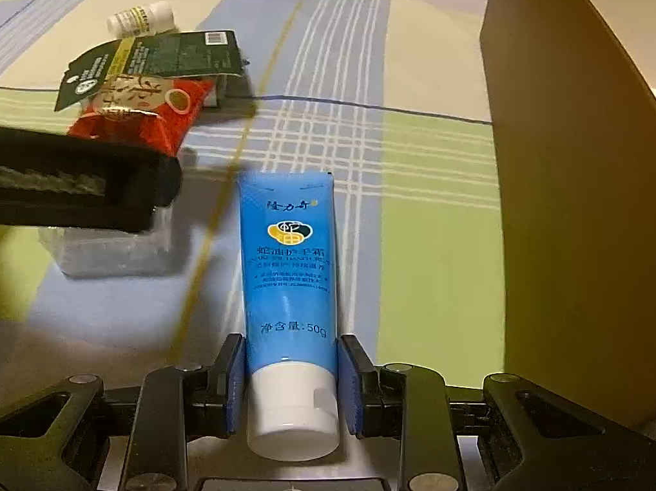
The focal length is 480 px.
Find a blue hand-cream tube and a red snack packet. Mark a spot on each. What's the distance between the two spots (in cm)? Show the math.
Blue hand-cream tube: pixel (284, 208), depth: about 18.7 cm
Red snack packet: pixel (140, 110), depth: about 18.3 cm
Gap in the image plane: about 7.0 cm
Depth gap = 18.7 - 18.3 = 0.4 cm
Total distance = sqrt(gap in the image plane^2 + depth gap^2) = sqrt(7.0^2 + 0.4^2) = 7.0 cm
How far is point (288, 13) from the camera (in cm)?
36.2
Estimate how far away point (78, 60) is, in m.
0.281
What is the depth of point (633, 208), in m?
0.090
